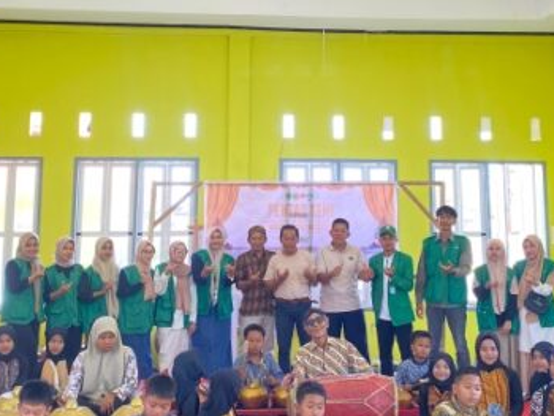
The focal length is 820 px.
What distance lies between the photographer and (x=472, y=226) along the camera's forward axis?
34.5 ft

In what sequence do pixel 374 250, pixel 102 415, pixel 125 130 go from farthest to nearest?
pixel 125 130
pixel 374 250
pixel 102 415

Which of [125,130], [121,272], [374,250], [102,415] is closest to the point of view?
[102,415]

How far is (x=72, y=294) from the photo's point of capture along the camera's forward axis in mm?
7068

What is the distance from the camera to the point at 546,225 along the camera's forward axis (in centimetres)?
1056

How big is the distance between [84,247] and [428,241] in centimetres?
485

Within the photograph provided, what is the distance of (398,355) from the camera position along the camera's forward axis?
417 inches

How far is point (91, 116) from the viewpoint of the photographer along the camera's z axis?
10319 mm

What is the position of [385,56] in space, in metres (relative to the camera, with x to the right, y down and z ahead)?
(1.42, -1.99, 10.53)

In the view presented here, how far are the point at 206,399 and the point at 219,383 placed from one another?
199 millimetres

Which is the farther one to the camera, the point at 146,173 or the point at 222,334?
the point at 146,173

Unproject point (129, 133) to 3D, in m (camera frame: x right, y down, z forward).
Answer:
(-1.86, -0.94, 10.32)

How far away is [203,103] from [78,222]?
2145 mm

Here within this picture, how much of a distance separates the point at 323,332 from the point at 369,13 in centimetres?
490

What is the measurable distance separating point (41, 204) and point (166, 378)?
6.07m

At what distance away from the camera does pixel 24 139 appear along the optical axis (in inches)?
404

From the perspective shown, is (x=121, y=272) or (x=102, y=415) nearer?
(x=102, y=415)

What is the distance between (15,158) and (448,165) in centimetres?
551

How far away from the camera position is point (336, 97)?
10456 mm

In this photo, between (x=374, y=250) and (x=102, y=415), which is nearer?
(x=102, y=415)

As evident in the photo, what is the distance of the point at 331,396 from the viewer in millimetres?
5391

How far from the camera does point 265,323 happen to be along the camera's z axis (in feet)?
24.5

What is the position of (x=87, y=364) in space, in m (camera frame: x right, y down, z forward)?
(-1.34, 1.11, 6.00)
